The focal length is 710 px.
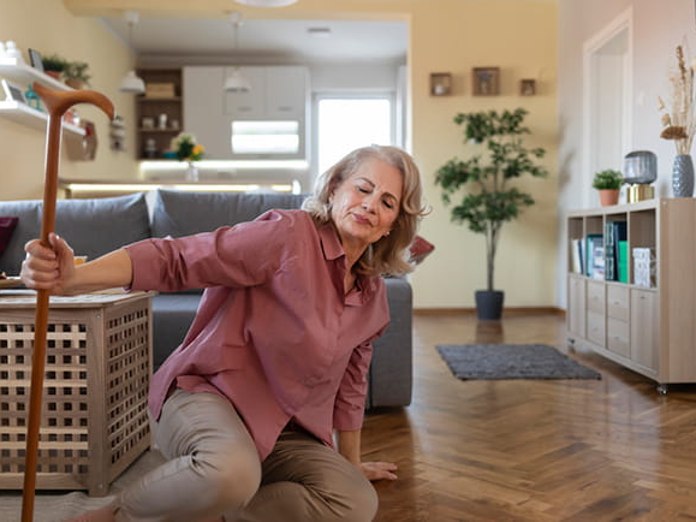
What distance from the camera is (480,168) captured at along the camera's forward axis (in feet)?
20.9

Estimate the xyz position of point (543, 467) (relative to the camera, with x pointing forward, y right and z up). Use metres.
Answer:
(2.19, 0.61, -0.64)

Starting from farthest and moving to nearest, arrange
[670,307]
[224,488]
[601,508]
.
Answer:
[670,307] → [601,508] → [224,488]

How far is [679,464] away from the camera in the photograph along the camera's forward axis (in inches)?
86.9

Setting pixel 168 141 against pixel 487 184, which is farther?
pixel 168 141

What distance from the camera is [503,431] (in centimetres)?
261

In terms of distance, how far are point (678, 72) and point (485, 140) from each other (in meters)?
2.53

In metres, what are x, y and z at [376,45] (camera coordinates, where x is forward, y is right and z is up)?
(8.27, 0.34, 2.52)

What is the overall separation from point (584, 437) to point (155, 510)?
1.75 meters

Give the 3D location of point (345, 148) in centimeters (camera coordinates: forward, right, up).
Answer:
(918, -3, 146)

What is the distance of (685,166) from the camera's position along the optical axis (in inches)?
143

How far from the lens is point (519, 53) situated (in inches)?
265

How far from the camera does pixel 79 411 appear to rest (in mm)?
1856

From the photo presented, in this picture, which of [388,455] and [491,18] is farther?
[491,18]

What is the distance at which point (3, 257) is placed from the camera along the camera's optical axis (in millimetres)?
3164

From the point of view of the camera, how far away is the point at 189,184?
5832 millimetres

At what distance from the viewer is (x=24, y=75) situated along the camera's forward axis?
514cm

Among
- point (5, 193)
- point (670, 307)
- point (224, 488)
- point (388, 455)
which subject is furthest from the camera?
point (5, 193)

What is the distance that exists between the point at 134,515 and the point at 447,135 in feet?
19.1

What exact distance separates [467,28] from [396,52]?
196cm

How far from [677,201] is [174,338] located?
7.70 ft

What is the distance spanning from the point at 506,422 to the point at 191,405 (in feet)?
5.53

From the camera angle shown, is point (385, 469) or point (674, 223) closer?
point (385, 469)
